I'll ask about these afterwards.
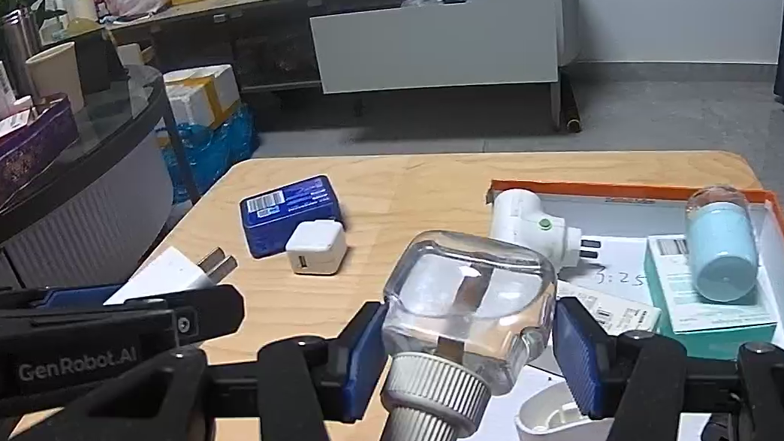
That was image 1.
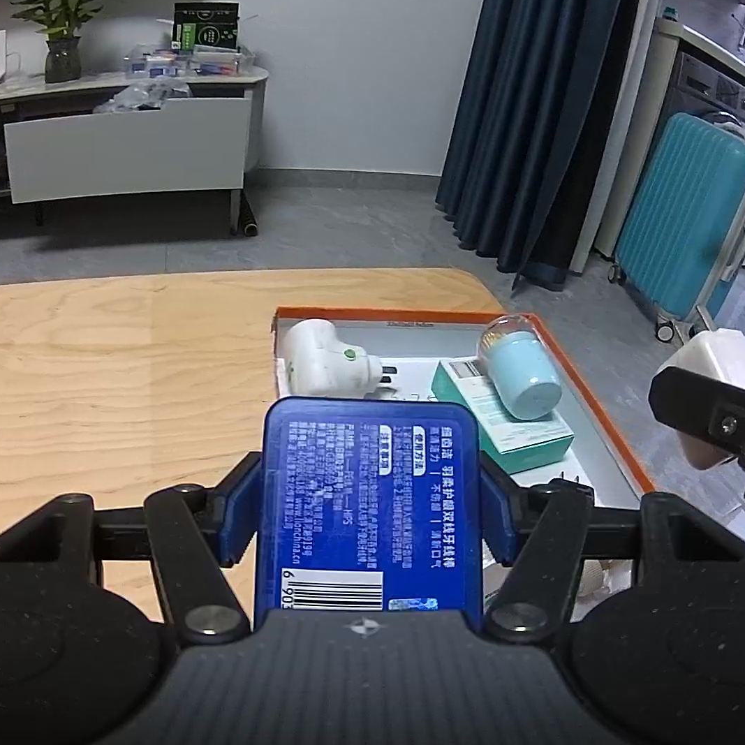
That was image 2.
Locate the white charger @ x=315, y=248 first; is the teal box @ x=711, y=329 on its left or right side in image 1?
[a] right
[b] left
[a] right
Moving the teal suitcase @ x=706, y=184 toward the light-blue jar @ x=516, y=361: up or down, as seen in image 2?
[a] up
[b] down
[b] down
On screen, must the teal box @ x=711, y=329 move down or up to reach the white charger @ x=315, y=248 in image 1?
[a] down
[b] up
[b] up
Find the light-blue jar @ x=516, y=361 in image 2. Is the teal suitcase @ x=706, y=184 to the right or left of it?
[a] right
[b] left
[a] right
